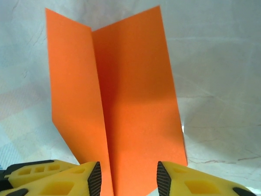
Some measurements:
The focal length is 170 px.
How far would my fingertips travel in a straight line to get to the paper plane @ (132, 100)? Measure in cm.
4.2

